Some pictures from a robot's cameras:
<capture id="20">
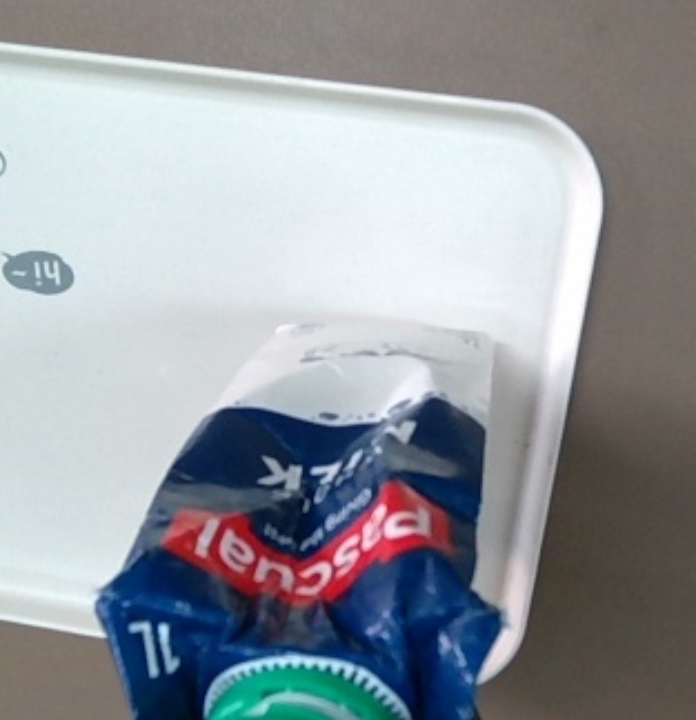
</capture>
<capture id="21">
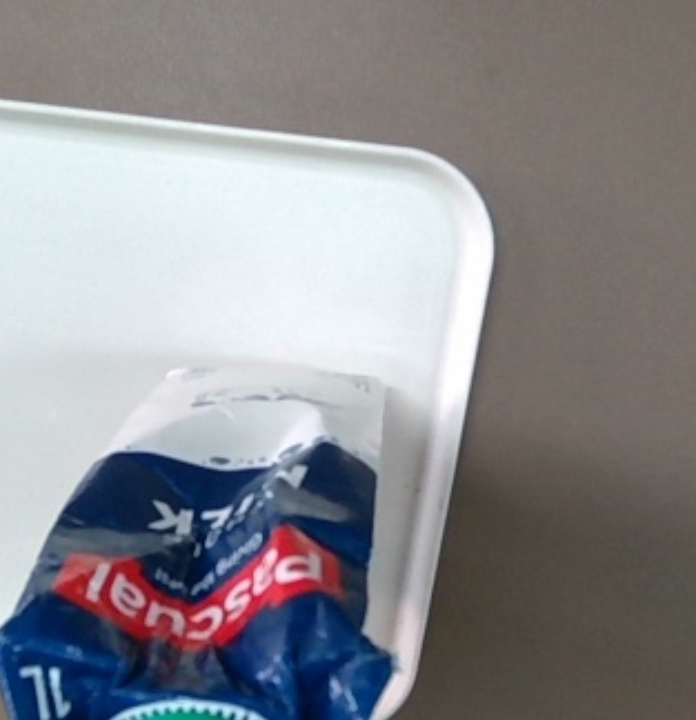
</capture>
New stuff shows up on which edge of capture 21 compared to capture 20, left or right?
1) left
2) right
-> 2)
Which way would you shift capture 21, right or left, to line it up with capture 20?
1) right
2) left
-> 1)
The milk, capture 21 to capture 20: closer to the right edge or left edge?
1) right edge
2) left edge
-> 1)
